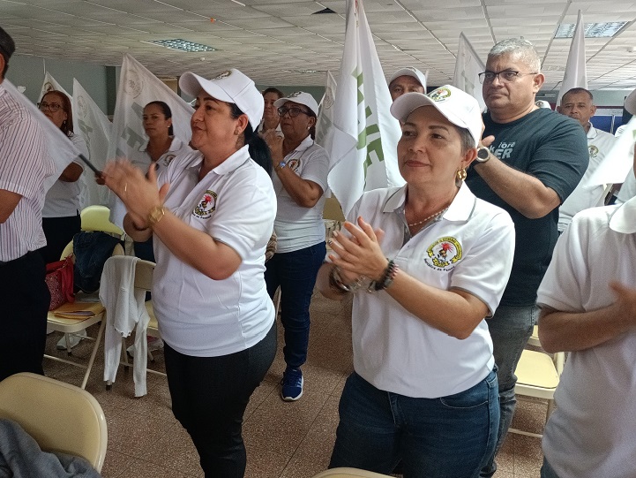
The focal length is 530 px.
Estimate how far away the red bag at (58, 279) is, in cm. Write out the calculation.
Opposite edges: (70, 255), (50, 310)
Real size ≈ 32.5 cm
Apparent size = √((70 - 50)² + (310 - 255)²) = 59 px
Distance from the camera = focal length × real size / apparent size = 530 × 32.5 / 59 = 291.9 cm
